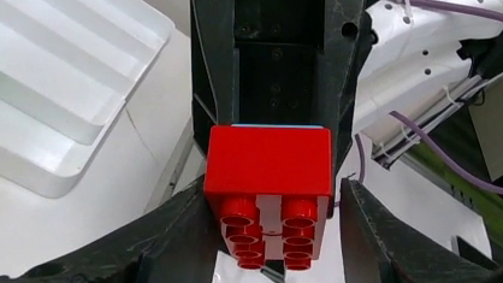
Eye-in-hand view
1. Determine the physical width of the red lego.
3.1 centimetres.
2. How much distance separates the camera from the red lego?
11.8 centimetres.
